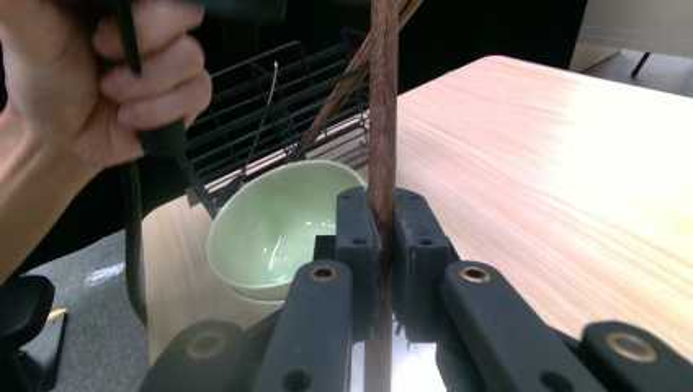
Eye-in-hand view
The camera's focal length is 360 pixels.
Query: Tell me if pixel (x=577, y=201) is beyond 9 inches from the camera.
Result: Yes.
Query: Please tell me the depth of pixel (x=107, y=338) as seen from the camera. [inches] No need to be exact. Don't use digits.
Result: Forty-five inches.
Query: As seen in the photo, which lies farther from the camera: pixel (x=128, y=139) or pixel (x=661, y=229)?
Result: Pixel (x=661, y=229).
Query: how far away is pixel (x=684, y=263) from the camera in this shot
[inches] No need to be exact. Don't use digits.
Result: Ten inches.
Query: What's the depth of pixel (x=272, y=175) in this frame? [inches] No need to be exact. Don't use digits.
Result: Twelve inches.
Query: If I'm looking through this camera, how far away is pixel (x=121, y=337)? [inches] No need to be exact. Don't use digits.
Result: Forty-five inches.
